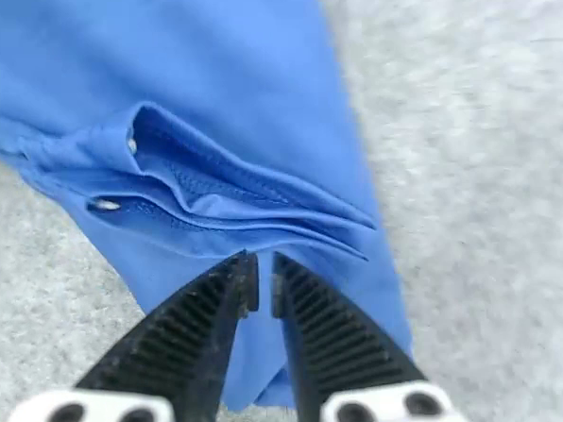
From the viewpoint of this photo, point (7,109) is 16.1 centimeters away.
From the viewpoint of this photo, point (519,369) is 24.0 centimeters away.
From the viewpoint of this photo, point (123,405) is 7.4 centimeters away.
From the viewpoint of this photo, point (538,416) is 25.7 centimeters away.
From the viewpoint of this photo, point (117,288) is 19.4 centimeters away.
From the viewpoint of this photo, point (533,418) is 25.8 centimeters away.
